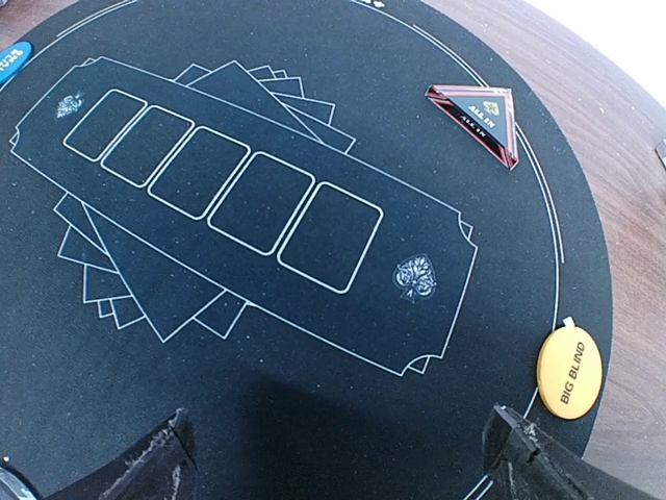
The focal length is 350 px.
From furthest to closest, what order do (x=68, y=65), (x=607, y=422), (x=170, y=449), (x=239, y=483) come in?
(x=68, y=65)
(x=607, y=422)
(x=239, y=483)
(x=170, y=449)

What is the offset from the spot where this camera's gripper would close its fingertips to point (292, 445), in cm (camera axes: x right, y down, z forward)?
(-1.9, 2.2, 2.9)

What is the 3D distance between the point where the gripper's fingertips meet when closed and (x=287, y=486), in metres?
0.05

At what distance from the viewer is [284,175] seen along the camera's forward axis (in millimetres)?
163

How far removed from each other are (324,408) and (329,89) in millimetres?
165

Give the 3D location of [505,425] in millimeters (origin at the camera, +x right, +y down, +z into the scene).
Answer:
(47, 50, 83)

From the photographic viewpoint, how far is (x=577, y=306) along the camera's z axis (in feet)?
0.54

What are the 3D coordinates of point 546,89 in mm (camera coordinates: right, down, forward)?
(175, -133, 241)

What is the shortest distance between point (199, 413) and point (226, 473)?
2.6 cm

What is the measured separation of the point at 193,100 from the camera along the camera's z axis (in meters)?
0.17

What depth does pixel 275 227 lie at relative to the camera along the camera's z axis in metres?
0.15

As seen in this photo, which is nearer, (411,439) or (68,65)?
(411,439)

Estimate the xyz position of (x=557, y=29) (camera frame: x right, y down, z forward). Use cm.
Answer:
(25.8, -25.6, 30.5)

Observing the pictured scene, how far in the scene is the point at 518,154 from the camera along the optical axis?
0.20 meters

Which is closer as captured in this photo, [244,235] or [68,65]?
[244,235]

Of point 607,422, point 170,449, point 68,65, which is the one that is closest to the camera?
point 170,449

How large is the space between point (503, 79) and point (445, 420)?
0.769 ft

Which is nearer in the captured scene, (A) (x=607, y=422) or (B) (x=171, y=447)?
(B) (x=171, y=447)

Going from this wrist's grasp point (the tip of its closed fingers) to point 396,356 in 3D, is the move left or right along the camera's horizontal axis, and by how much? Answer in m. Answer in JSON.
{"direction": "right", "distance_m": 0.023}

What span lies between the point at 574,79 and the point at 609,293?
22.0cm

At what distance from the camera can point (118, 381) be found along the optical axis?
0.12 m

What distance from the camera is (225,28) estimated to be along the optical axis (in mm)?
199

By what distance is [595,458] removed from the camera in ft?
0.44

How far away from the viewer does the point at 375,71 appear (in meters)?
0.20

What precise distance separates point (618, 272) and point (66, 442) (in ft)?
1.04

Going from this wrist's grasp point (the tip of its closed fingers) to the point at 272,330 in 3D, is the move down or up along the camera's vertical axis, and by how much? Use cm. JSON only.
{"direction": "up", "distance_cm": 2.1}

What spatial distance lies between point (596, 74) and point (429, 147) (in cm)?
28.8
